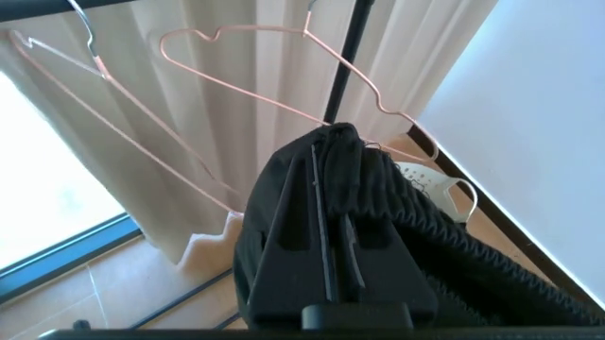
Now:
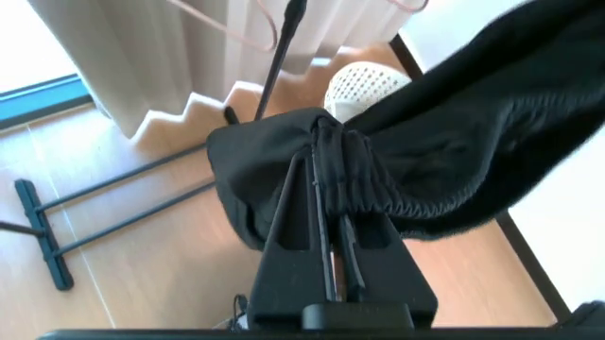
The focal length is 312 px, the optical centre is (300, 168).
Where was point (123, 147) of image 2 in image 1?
[170, 274]
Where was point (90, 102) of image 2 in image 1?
[140, 235]
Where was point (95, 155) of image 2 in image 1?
[144, 285]
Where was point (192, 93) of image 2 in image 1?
[230, 212]
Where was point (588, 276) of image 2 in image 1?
out of view
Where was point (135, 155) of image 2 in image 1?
[182, 281]
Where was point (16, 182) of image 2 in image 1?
[74, 324]
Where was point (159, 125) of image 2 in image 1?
[202, 246]
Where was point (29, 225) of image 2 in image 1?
out of view
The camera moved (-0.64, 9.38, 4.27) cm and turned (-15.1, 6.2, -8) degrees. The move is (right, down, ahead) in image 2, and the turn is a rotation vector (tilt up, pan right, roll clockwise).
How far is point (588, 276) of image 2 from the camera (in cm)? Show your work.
In image 1: out of view, so can't triangulate
Depth ~ 127.9 cm
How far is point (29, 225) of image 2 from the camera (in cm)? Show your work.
In image 1: out of view, so can't triangulate
Depth ~ 103.2 cm
